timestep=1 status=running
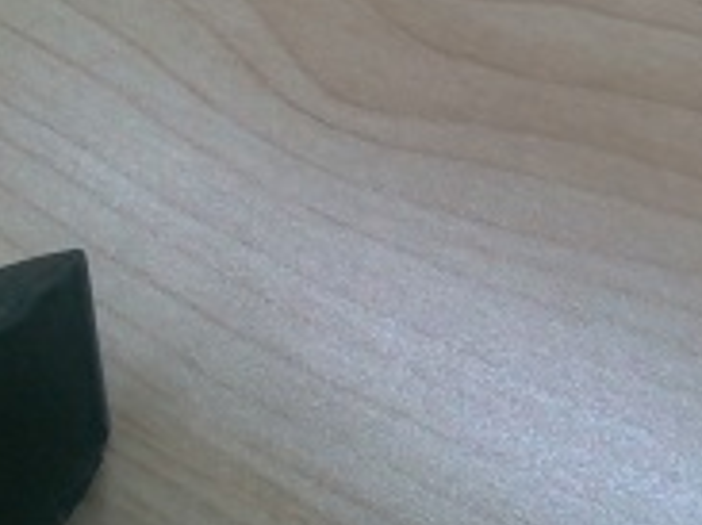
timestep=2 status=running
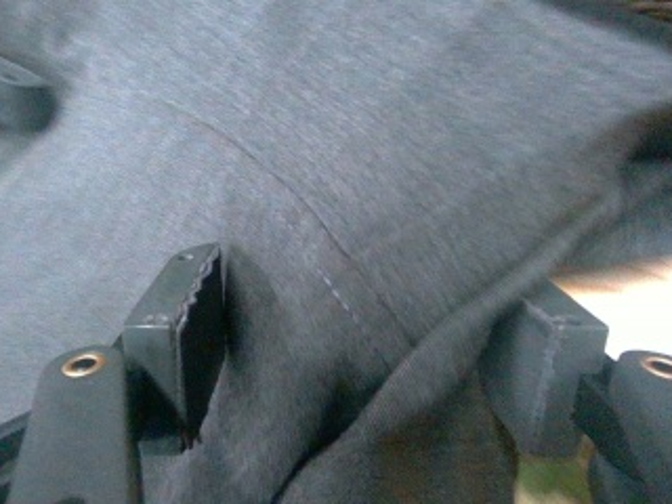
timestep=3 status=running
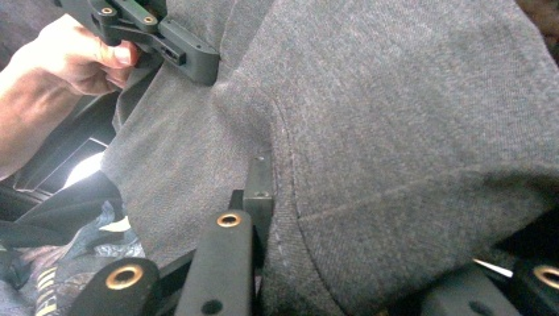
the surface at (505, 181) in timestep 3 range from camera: 0.062 meters
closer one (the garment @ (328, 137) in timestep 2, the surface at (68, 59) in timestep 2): The garment @ (328, 137) in timestep 2
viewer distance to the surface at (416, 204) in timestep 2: 0.092 meters
